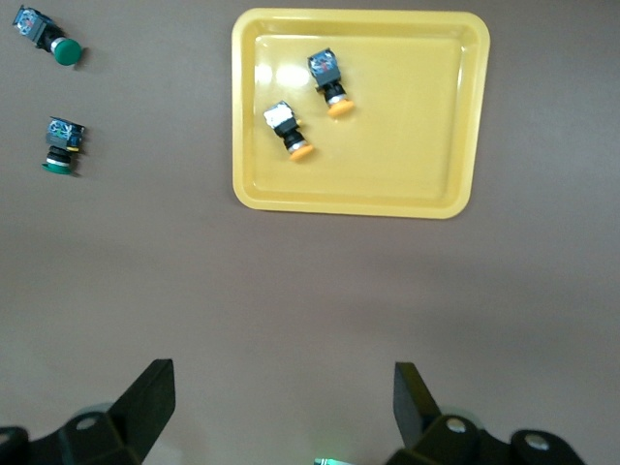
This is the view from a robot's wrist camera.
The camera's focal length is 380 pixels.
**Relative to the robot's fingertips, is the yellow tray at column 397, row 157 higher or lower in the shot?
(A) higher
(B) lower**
(A) higher

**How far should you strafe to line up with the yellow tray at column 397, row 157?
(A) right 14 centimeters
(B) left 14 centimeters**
(A) right 14 centimeters

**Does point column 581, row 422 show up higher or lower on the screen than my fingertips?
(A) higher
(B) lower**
(B) lower

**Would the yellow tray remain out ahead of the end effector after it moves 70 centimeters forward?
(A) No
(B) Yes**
(A) No

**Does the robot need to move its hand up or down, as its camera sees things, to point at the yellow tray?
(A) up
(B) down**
(A) up

